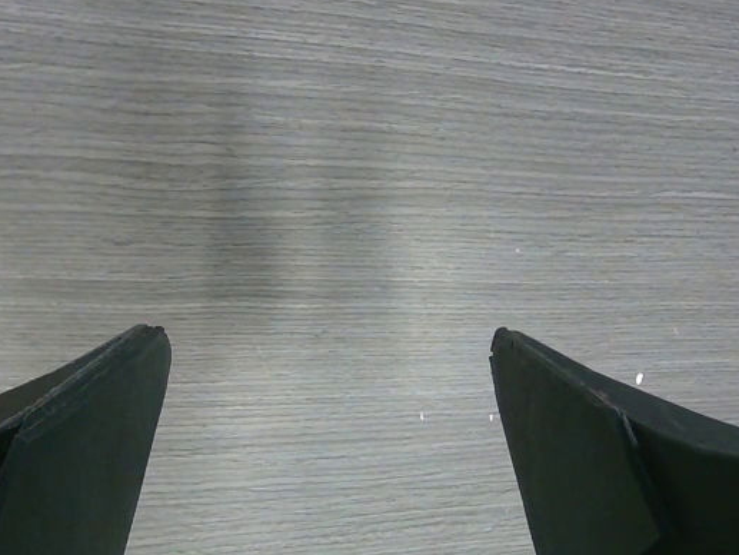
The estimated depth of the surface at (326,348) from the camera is 23.7 cm.
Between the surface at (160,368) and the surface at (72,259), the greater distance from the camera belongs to the surface at (72,259).
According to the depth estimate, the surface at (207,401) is 22.7 cm from the camera.
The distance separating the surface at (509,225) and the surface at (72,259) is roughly 18.0 cm.
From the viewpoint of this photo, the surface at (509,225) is 25.0 cm away.
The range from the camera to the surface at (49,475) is 8.6 cm.
